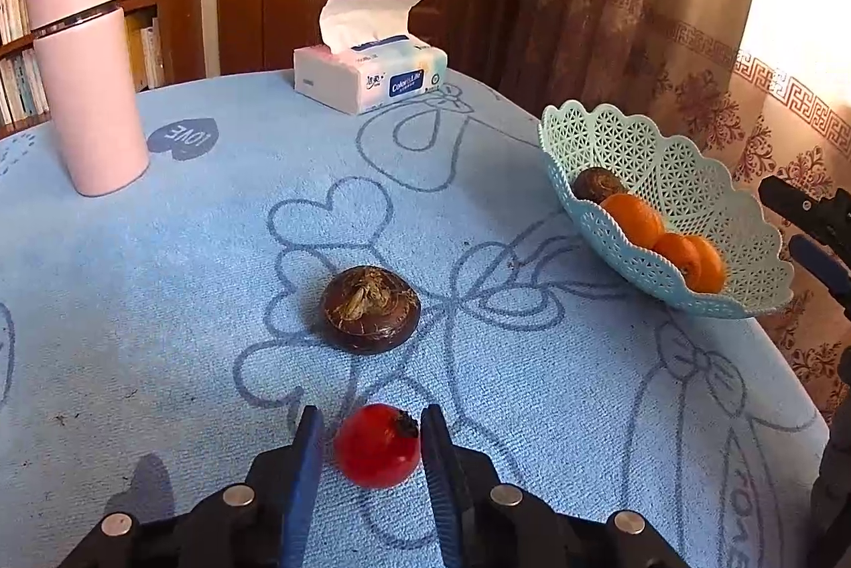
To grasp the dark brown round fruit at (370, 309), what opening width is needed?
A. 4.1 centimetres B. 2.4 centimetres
A
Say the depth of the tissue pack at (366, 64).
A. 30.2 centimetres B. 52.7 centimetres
A
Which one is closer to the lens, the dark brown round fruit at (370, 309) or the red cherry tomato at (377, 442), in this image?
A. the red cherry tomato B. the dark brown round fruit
A
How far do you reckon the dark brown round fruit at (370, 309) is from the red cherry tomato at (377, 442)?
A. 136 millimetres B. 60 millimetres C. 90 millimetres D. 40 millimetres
B
